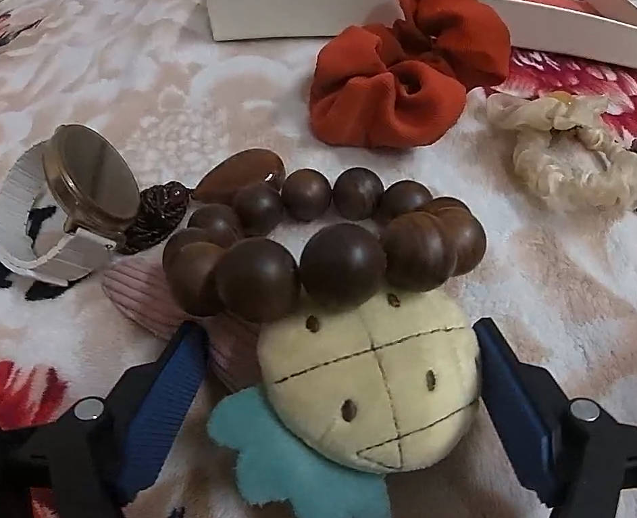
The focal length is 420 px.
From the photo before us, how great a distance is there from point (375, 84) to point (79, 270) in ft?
0.43

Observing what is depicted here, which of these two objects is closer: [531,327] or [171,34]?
[531,327]

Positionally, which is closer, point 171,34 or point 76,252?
point 76,252

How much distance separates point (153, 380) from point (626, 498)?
0.448 feet

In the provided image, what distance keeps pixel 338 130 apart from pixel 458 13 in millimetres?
73

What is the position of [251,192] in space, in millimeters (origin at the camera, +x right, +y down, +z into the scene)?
(-24, -24, 147)

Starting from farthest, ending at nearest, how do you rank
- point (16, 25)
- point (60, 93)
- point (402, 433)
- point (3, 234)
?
point (16, 25)
point (60, 93)
point (3, 234)
point (402, 433)

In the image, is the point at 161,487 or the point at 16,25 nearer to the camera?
the point at 161,487

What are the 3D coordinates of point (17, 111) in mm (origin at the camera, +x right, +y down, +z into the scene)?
(-194, -88, 204)

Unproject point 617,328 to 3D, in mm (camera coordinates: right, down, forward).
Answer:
(105, 28, 119)

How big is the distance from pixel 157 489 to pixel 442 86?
0.17 m

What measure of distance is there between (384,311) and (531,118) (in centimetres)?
12.2

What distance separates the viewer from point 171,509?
0.316ft

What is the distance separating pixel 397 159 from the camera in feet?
0.56

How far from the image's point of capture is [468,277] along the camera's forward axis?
13.8cm

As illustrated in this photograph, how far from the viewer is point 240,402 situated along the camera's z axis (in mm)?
91

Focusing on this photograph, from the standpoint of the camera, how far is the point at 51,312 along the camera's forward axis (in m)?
0.13

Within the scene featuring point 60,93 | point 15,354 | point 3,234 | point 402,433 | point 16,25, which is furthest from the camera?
point 16,25

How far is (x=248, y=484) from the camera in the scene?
0.08 m

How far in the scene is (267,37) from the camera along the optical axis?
0.22 meters

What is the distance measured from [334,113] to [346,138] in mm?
12

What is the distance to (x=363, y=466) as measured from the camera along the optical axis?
0.09 meters

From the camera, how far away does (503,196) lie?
15.7 centimetres
